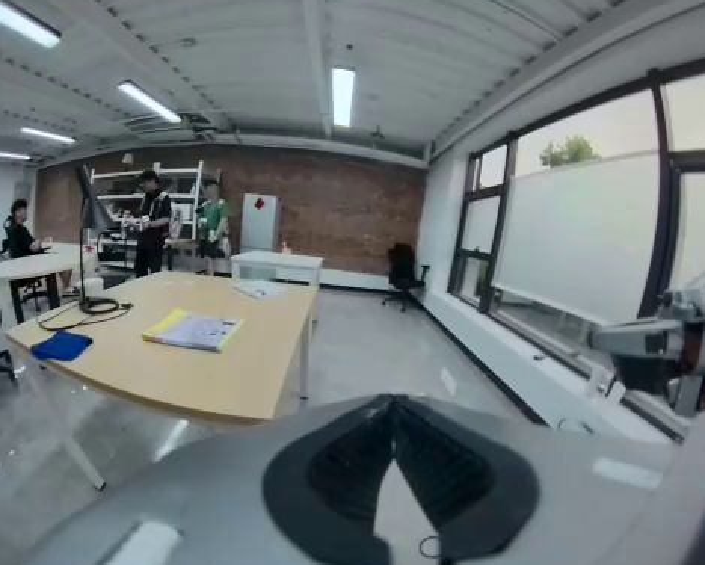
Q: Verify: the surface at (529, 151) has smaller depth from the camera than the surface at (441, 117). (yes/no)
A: Yes
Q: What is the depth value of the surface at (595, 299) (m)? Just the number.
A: 1.11
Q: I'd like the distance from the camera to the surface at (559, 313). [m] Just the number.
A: 1.51
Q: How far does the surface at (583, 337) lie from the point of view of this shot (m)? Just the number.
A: 1.23
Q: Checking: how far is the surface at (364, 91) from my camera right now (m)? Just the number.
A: 2.32
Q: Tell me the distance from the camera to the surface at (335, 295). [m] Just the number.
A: 3.81
